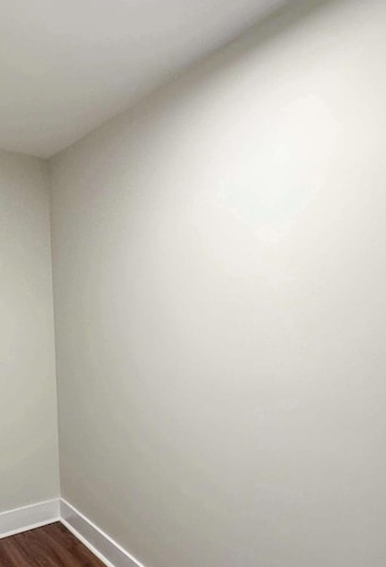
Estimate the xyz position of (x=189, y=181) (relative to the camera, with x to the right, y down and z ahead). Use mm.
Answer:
(-21, -388, 1950)

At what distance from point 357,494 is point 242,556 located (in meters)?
0.61

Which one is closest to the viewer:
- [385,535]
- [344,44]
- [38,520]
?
[385,535]

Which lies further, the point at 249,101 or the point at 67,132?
the point at 67,132

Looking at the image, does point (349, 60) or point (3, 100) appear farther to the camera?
point (3, 100)

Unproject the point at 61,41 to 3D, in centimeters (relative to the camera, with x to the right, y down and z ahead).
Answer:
(-46, -82, 176)

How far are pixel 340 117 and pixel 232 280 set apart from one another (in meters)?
0.61

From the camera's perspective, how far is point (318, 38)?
5.04 feet

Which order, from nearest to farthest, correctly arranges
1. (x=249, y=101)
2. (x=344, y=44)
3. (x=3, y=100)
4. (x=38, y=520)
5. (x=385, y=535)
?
(x=385, y=535)
(x=344, y=44)
(x=249, y=101)
(x=3, y=100)
(x=38, y=520)

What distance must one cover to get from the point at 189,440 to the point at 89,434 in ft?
3.14

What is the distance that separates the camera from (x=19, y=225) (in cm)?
288

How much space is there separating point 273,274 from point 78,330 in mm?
1476

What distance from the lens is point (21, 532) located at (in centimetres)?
271

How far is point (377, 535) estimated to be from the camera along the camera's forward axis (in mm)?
1260

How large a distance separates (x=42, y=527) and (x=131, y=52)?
2.71 meters

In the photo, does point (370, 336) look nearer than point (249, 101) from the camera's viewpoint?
Yes

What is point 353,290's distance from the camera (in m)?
1.39

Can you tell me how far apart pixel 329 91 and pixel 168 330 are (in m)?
1.05

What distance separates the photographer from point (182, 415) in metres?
1.94

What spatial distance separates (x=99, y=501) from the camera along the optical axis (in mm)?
2522

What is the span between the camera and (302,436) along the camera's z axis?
1.48 m

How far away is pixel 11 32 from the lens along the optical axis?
169 centimetres

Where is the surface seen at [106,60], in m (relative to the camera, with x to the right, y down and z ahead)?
(-0.33, -0.81, 1.90)
